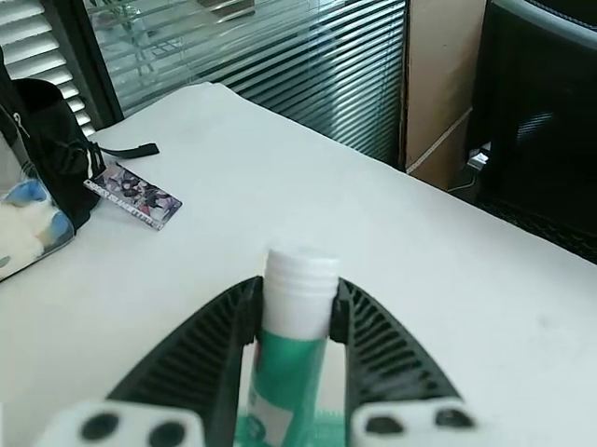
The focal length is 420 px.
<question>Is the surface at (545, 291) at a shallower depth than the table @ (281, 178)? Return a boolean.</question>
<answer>True</answer>
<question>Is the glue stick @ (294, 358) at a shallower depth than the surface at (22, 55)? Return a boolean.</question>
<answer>True</answer>
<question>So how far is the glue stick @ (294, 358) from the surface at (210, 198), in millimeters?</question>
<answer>412 mm.</answer>
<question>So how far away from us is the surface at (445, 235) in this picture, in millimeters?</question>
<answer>460 mm.</answer>
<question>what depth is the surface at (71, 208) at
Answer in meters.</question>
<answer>0.455 m.</answer>
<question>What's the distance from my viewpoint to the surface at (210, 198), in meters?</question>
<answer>0.514 m.</answer>
